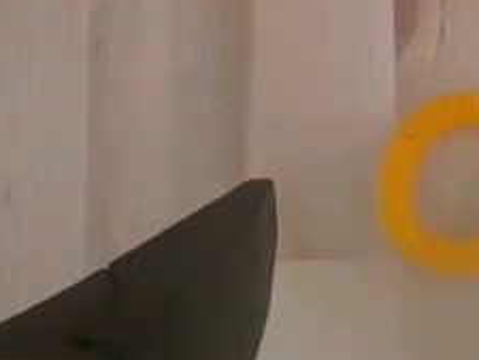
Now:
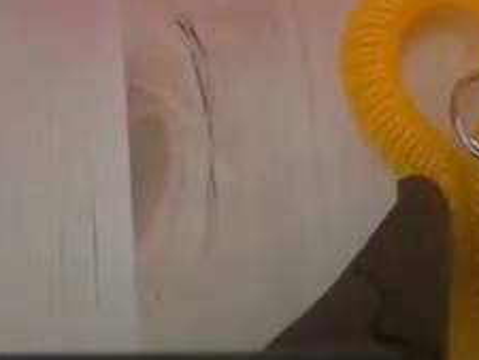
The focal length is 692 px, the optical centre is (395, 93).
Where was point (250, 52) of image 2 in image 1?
out of view
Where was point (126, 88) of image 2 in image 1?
out of view
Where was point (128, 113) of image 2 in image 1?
out of view
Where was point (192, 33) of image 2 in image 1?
out of view
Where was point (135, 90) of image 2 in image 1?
out of view
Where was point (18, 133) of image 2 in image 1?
out of view
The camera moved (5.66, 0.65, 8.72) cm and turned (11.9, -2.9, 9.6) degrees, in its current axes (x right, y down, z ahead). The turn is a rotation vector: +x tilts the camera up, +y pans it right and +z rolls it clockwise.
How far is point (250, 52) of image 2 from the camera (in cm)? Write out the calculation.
In image 1: out of view, so can't triangulate
Estimated depth ≈ 12.7 cm
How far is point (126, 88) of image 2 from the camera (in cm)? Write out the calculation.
In image 1: out of view, so can't triangulate
Estimated depth ≈ 12.6 cm
